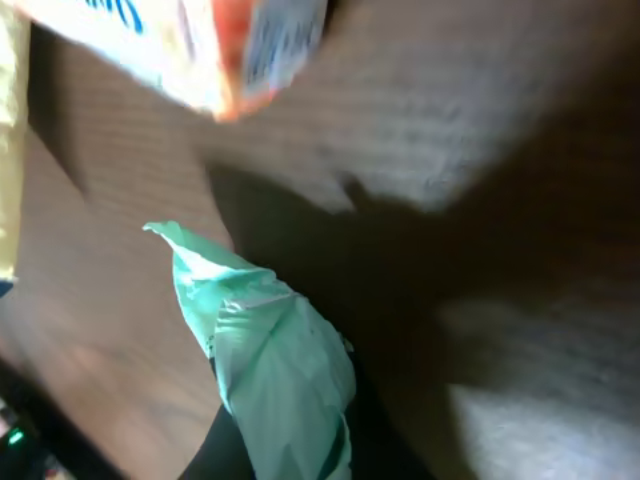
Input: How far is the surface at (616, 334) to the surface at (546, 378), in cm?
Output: 1.5
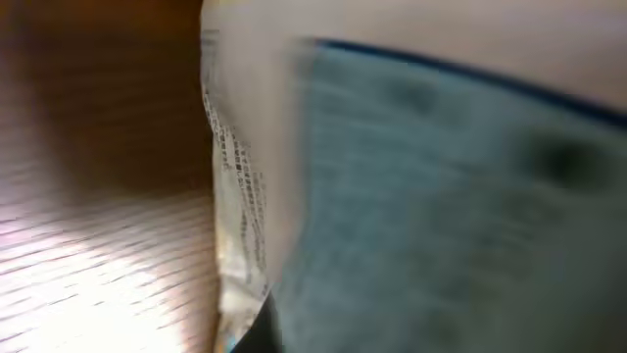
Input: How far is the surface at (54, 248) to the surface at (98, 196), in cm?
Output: 2.0
